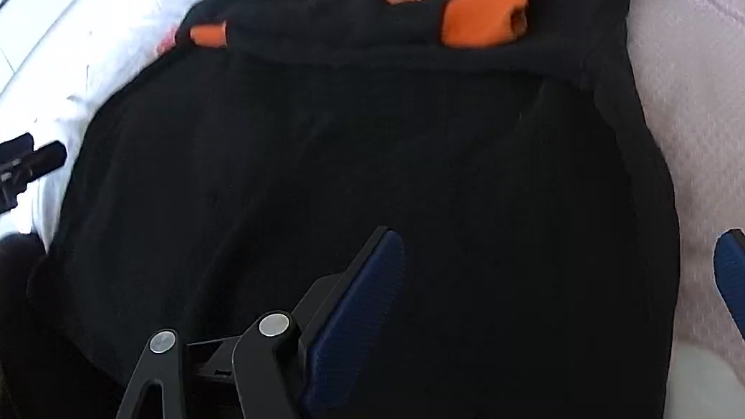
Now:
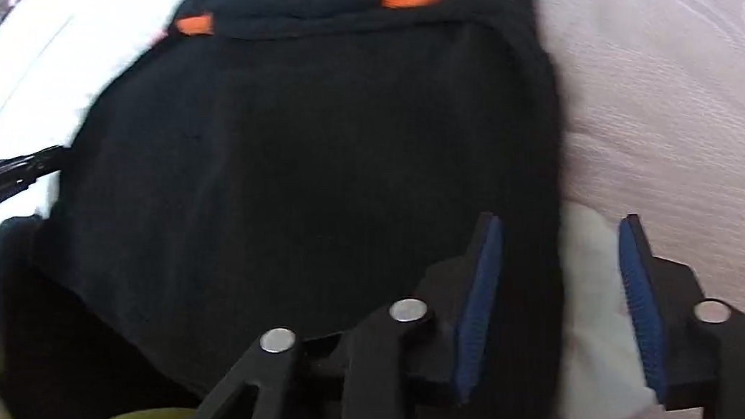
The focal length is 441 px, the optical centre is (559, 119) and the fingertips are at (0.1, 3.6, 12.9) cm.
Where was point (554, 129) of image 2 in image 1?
[671, 250]
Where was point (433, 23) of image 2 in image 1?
[502, 74]
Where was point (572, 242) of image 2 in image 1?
[692, 397]
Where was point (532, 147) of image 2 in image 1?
[643, 270]
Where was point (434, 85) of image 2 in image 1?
[507, 165]
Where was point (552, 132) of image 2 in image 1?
[669, 253]
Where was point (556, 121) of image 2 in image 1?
[672, 238]
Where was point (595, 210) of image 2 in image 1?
[720, 357]
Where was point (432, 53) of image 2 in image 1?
[503, 117]
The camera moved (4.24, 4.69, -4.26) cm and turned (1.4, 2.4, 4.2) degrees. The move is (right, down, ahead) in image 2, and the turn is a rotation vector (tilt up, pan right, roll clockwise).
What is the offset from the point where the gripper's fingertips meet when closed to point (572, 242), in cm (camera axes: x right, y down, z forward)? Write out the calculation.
Match in image 1: (692, 397)
Lens distortion: too large to triangulate
Estimated depth ~ 16.9 cm
Right of the camera ~ 0.5 cm
Down from the camera ~ 4.9 cm
Offset = (right, down, depth) - fingertips = (0.5, 4.9, 16.9) - (0.1, 3.6, 12.9) = (0.4, 1.3, 4.0) cm
Between the fingers? no
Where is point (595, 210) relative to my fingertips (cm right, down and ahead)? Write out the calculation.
Match in image 1: (720, 357)
Lens distortion: too large to triangulate
Estimated depth ~ 17.9 cm
Right of the camera = (x - centre x) * depth / focal length = (595 - 559) * 17.9 / 441 = 1.5 cm
Down from the camera = (y - centre y) * depth / focal length = (210 - 119) * 17.9 / 441 = 3.7 cm
Offset = (right, down, depth) - fingertips = (1.5, 3.7, 17.9) - (0.1, 3.6, 12.9) = (1.4, 0.1, 5.0) cm
Between the fingers? no
